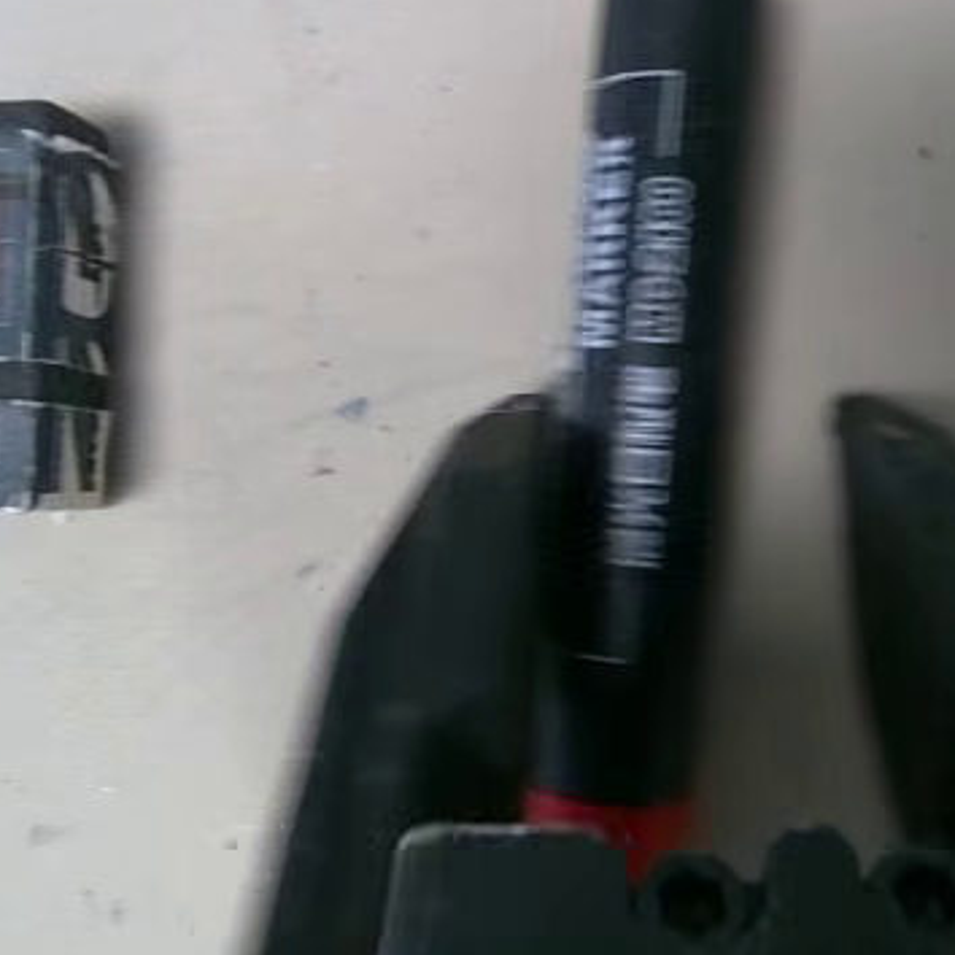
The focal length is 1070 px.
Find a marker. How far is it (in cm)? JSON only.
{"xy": [664, 147], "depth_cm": 11.8}
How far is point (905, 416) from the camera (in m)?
0.114
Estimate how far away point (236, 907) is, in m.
0.118
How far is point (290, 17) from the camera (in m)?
0.128
